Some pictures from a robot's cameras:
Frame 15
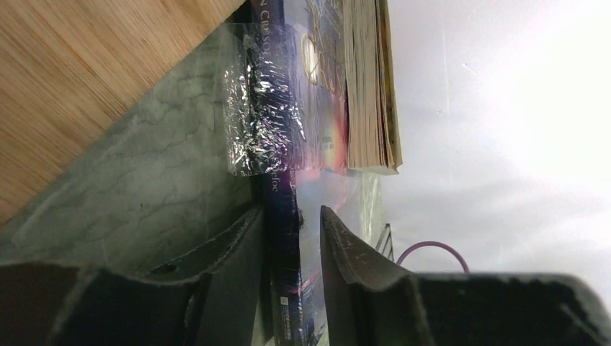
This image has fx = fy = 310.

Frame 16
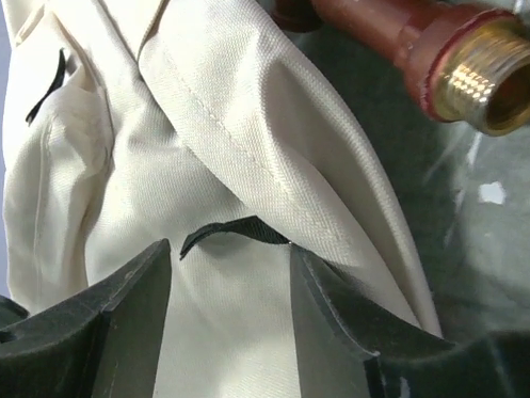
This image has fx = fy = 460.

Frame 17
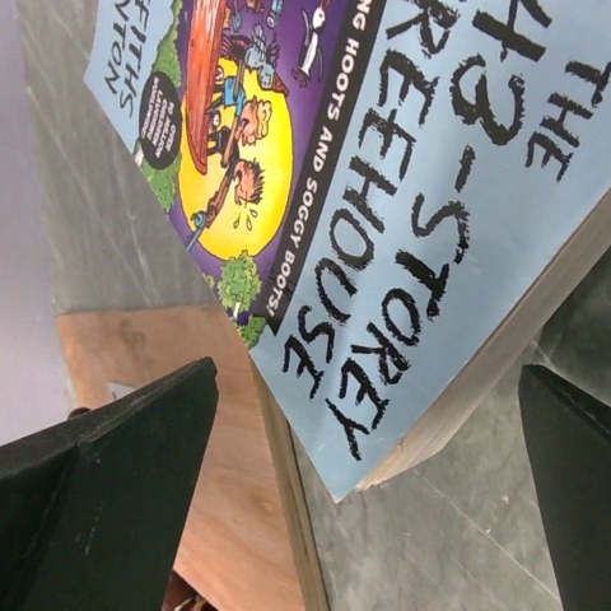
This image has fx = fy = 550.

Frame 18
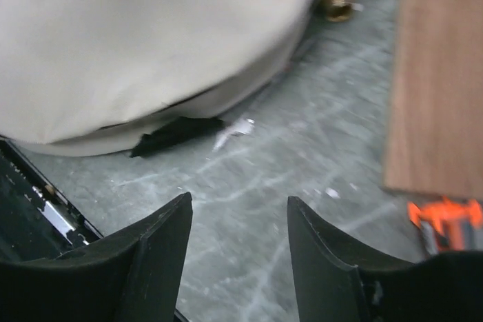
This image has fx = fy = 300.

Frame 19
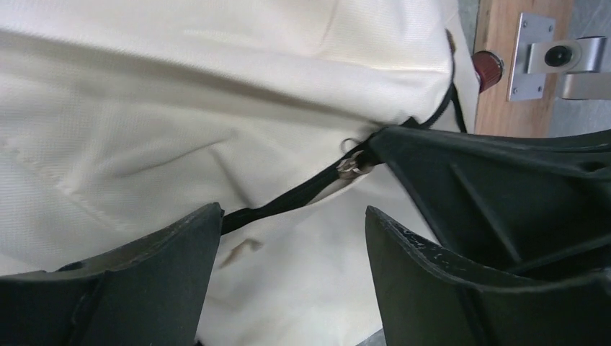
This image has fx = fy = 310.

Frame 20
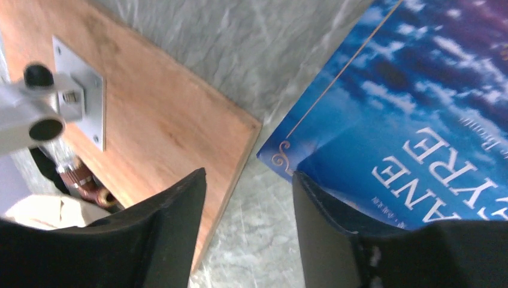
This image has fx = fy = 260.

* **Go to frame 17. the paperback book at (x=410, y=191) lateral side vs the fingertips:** right
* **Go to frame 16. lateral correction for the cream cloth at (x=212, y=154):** left: 0.5cm
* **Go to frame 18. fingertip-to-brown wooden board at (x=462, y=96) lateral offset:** right: 14.8cm
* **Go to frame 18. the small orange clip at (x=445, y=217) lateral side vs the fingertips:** right
